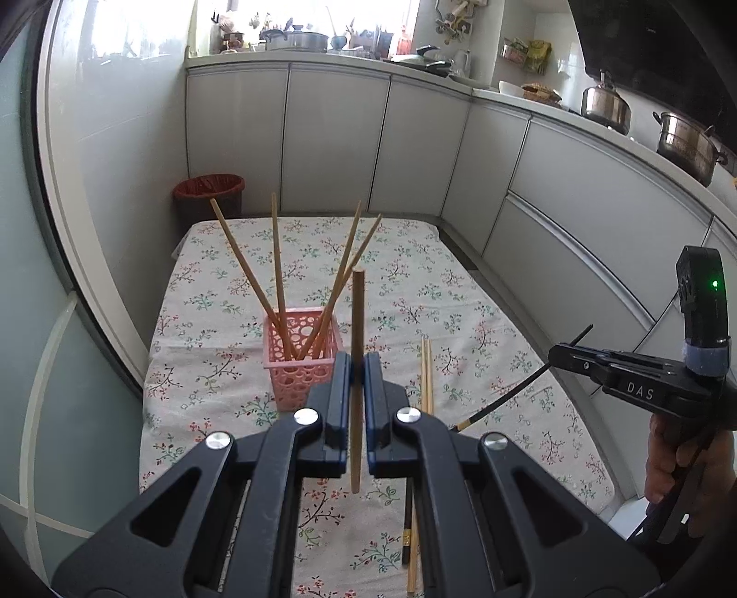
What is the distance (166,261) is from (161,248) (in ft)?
0.180

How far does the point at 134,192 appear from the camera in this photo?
518 mm

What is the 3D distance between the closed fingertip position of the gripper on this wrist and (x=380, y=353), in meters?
0.275

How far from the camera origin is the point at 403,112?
1.002m

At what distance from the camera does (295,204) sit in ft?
3.852

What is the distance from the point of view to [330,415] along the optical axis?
0.260 ft

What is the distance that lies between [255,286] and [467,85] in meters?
1.355

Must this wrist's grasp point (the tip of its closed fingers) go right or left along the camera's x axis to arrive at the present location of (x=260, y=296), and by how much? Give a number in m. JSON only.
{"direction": "left", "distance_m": 0.094}

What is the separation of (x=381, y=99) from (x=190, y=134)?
764 millimetres

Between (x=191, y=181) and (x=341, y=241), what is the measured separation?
0.713m

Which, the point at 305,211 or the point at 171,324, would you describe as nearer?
the point at 171,324

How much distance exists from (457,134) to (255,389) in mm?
1301

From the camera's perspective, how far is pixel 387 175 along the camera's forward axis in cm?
118.6

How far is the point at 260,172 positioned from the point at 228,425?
3.332ft

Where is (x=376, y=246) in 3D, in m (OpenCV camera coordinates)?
(0.045, -0.092, 0.605)

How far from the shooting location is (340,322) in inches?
16.79

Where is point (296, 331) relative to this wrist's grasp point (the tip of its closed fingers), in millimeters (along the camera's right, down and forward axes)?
(-67, 13, 186)

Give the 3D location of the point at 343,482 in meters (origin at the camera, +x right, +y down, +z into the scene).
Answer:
(-0.013, 0.201, 0.246)

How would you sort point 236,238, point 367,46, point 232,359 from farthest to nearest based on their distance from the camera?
point 367,46
point 236,238
point 232,359

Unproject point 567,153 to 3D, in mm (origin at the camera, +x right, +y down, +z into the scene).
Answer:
(666, -430, 630)

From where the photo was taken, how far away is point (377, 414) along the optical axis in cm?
7.9

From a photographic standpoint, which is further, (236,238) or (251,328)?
(236,238)

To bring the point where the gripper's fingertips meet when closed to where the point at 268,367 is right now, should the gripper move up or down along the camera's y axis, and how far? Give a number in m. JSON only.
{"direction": "down", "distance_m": 0.035}

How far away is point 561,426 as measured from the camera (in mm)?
306

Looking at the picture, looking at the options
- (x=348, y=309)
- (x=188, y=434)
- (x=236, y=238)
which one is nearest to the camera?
(x=188, y=434)

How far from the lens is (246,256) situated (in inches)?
20.12

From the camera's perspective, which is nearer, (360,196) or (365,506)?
(365,506)
